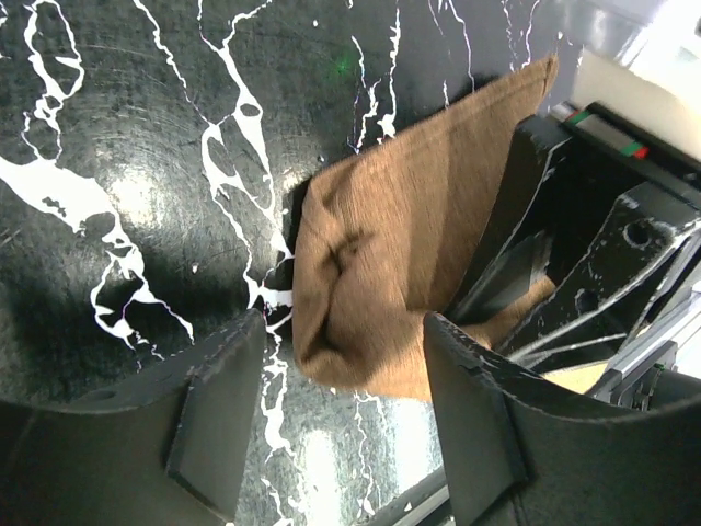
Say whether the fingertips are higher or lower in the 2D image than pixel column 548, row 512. higher
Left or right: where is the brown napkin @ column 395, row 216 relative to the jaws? right
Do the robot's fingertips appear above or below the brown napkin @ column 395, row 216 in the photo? below
